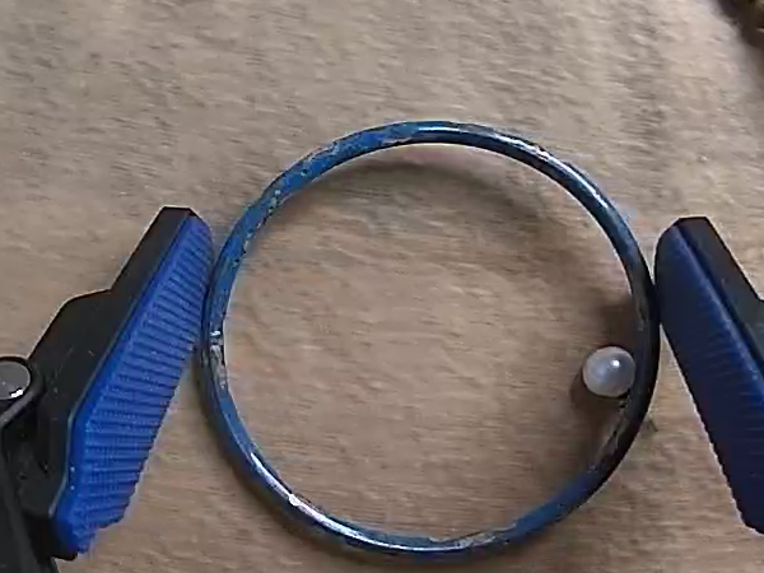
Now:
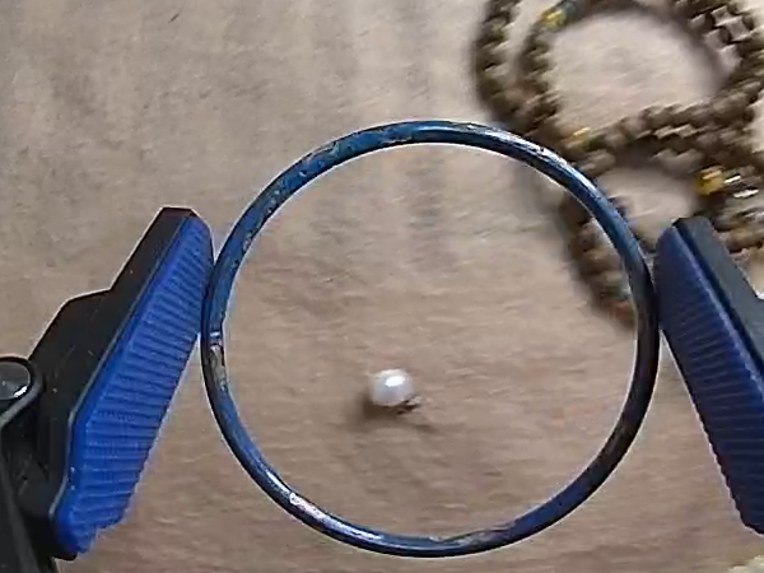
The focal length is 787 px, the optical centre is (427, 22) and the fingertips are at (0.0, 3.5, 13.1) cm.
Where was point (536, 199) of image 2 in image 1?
out of view
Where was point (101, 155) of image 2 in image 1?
[203, 59]
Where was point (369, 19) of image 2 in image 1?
out of view
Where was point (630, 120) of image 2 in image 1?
out of view
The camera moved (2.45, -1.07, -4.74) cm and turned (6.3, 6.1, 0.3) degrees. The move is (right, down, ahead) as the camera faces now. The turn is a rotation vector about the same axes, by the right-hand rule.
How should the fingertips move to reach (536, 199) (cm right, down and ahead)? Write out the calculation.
In image 1: out of view, so can't triangulate
Depth ≈ 18.8 cm
Right of the camera = (x − centre x) × depth / focal length = (536 − 427) × 18.8 / 787 = 2.6 cm
Down from the camera = (y − centre y) × depth / focal length = (199 − 22) × 18.8 / 787 = 4.2 cm
From the fingertips = (right, down, depth) − fingertips = (2.6, 4.2, 18.8) − (0.0, 3.5, 13.1) = (2.6, 0.7, 5.7) cm
If I closed now, would that point be between the fingertips? no
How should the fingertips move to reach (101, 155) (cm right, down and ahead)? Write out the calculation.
In image 1: (203, 59)
Lens distortion: too large to triangulate
Depth ≈ 16.8 cm
Right of the camera ≈ -7.5 cm
Down from the camera ≈ 3.1 cm
From the fingertips = (right, down, depth) − fingertips = (-7.5, 3.1, 16.8) − (0.0, 3.5, 13.1) = (-7.5, -0.4, 3.7) cm
If I closed now, would that point be between the fingertips? no
